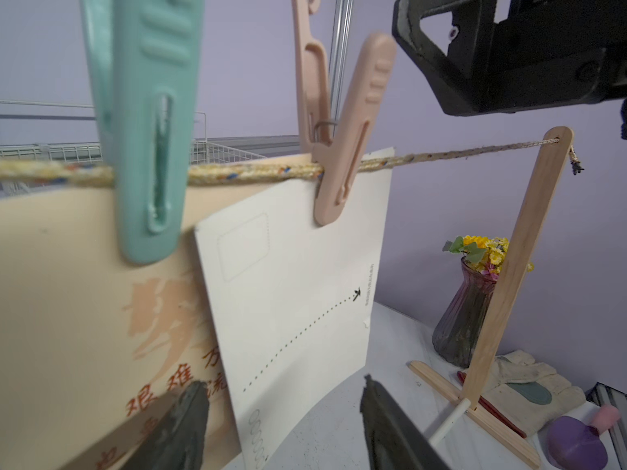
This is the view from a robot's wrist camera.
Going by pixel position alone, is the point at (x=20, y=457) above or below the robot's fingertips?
below

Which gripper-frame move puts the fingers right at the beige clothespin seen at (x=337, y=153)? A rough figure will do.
right 2cm; up 7cm; forward 3cm

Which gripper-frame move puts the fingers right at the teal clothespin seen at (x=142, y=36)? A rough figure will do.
left 3cm; up 10cm; back 1cm

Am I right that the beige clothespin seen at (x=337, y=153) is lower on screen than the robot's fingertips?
no

